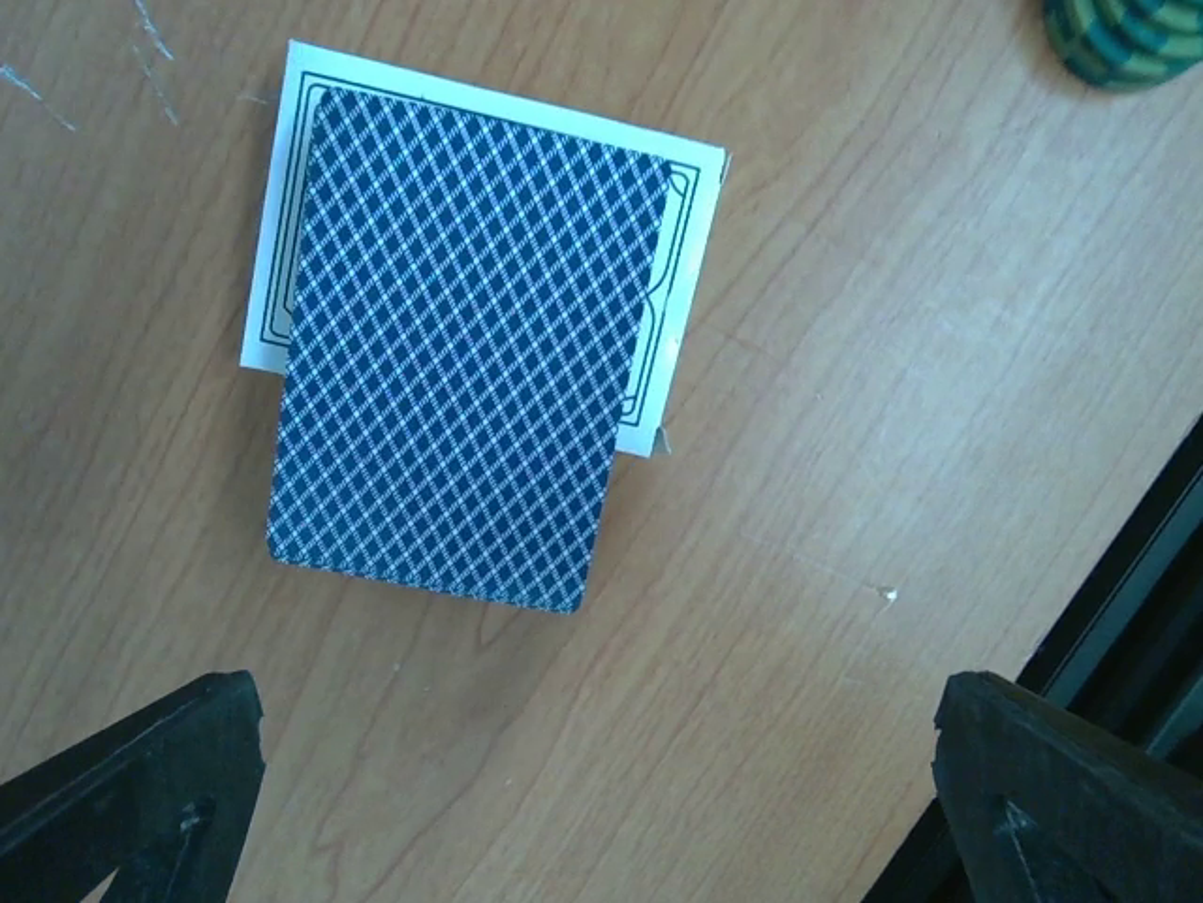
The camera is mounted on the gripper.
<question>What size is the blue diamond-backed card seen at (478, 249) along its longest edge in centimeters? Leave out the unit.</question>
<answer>8.6</answer>
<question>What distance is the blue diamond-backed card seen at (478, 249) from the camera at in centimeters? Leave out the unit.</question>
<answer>13.1</answer>
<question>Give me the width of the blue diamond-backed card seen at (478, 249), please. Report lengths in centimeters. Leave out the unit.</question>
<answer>6.1</answer>
